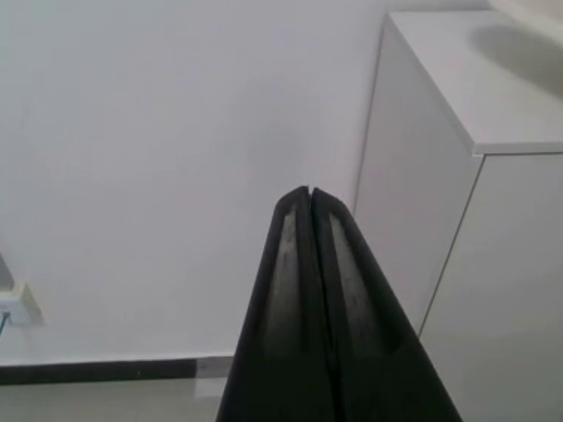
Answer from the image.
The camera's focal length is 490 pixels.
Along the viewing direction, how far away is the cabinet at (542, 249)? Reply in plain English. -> That's 36.1 centimeters.
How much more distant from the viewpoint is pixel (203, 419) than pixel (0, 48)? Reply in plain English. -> It's 36.0 centimeters deeper.
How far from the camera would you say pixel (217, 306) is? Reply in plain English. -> Maybe 77.8 centimeters.
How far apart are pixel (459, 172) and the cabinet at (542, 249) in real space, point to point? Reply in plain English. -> Best guess: 9.5 centimeters.
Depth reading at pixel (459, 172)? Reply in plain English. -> Roughly 33.0 centimeters.
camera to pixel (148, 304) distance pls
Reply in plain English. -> The camera is 76.1 centimeters from pixel (148, 304).
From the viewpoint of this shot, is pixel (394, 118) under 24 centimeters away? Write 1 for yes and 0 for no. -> 0
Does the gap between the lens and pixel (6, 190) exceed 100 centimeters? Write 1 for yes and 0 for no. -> 0
